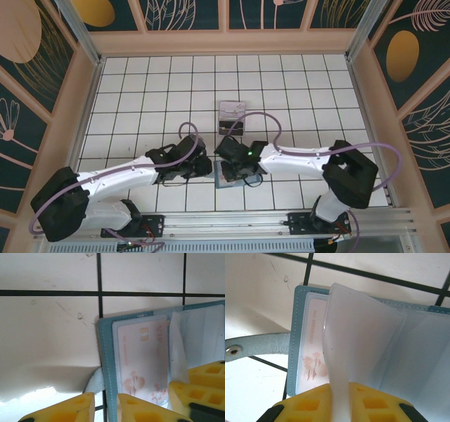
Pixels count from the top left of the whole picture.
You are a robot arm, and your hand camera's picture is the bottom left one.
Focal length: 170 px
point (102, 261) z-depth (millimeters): 135
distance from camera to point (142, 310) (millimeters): 160
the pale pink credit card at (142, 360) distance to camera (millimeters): 162
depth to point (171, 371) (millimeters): 169
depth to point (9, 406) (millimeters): 114
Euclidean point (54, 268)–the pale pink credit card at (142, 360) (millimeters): 109
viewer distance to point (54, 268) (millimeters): 118
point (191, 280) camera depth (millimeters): 189
